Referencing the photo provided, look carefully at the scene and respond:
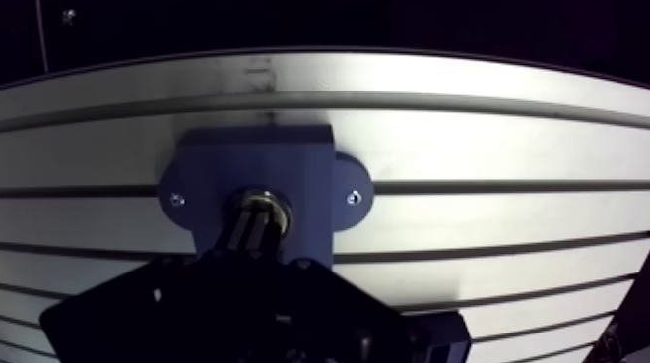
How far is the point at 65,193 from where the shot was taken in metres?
0.207

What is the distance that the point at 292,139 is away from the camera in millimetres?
174

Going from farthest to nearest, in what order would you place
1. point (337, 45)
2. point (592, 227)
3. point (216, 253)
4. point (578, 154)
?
point (592, 227)
point (578, 154)
point (337, 45)
point (216, 253)

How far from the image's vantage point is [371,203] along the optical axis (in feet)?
0.664

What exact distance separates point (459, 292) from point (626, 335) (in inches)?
103.68

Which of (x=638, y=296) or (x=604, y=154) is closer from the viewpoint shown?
(x=604, y=154)

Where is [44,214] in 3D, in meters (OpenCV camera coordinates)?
(-0.196, 0.022, 0.211)

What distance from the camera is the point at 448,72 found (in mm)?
179

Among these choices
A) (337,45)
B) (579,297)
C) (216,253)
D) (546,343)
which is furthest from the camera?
(546,343)

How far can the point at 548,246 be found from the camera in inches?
9.47

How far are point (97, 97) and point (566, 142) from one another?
27.6cm

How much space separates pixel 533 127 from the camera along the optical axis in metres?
0.194

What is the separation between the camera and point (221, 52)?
0.570 feet

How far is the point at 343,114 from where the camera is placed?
0.189m

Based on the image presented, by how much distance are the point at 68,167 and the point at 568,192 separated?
1.065 ft

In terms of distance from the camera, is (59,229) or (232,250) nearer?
(232,250)

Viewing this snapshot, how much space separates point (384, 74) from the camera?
17.9cm

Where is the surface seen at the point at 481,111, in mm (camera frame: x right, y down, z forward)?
(85, -38, 191)

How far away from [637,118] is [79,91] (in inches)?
14.14

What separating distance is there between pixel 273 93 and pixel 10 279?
11.46 inches

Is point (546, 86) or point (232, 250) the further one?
point (546, 86)

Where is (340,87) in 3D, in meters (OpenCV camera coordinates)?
(0.008, -0.046, 0.182)

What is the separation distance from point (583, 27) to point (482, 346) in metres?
0.264
